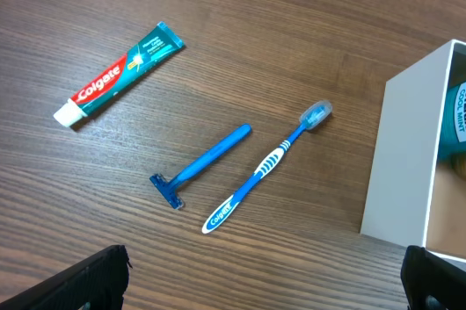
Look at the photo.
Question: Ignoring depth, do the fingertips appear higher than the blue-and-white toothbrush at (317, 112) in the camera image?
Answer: No.

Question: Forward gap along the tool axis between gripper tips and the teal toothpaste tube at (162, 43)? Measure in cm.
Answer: The teal toothpaste tube at (162, 43) is 25 centimeters ahead.

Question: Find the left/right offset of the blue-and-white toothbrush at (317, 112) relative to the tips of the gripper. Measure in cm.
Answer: About 5 centimeters right, I think.

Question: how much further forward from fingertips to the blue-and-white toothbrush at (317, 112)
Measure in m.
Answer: Approximately 0.22 meters.

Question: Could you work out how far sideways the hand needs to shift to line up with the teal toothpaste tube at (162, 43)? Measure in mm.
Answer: Should be 109 millimeters left.

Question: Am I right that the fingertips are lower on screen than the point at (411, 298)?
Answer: No.

